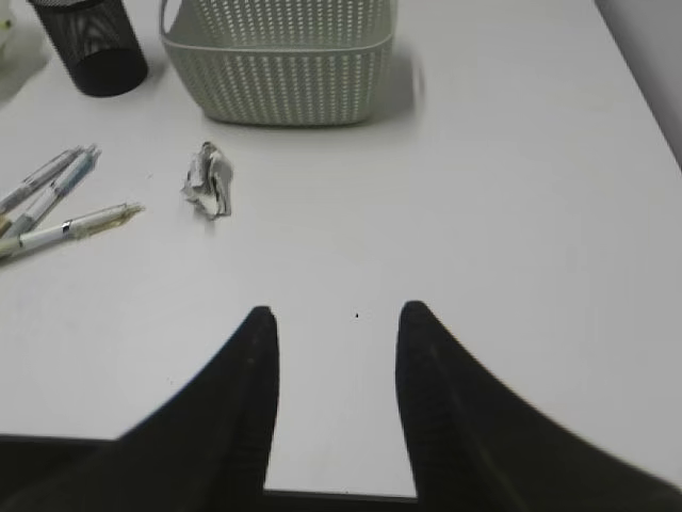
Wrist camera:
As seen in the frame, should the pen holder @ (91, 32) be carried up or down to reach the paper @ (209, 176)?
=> down
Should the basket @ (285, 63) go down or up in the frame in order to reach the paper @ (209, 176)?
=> down
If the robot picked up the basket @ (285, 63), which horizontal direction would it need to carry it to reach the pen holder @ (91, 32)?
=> left
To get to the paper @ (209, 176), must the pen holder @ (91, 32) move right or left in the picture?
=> right
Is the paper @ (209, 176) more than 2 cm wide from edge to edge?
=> yes
